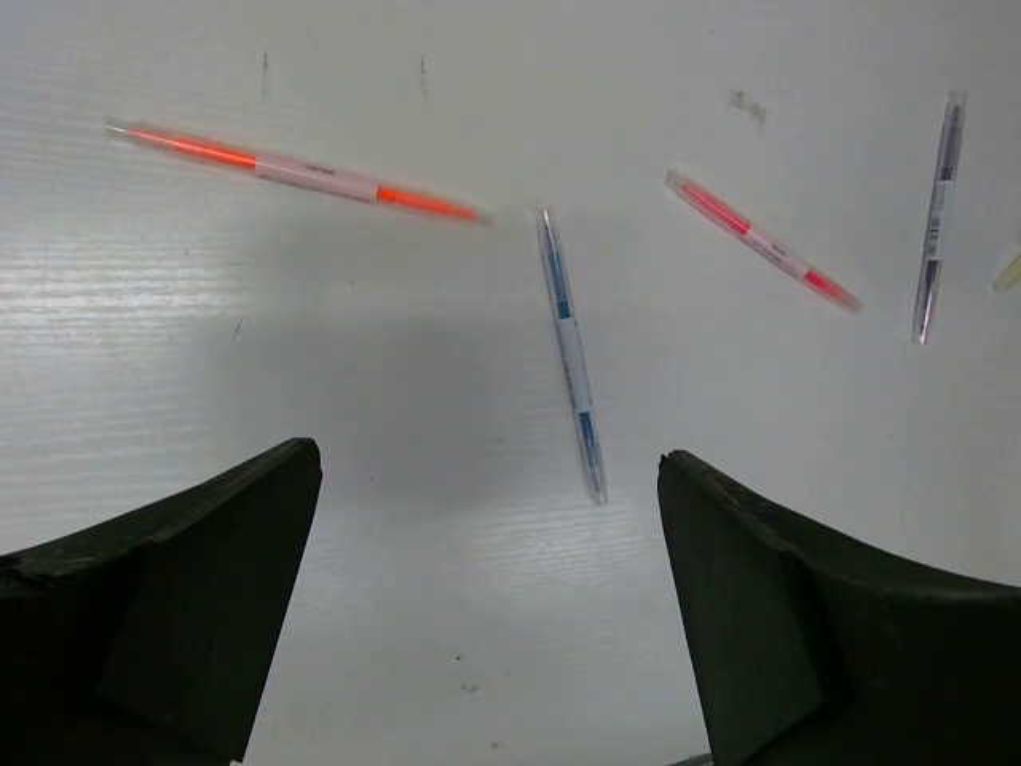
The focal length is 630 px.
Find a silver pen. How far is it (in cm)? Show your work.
Position in the image: (945, 179)
Opposite edges: (919, 343), (958, 91)
Span in pixels = sqrt((958 - 919)**2 + (343 - 91)**2) = 255 px
Actual span ~ 15.5 cm
Depth = focal length * actual span / span in pixels = 630 * 15.5 / 255 = 38.3 cm
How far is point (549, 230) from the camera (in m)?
0.298
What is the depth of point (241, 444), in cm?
26.5
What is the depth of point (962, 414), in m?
0.427
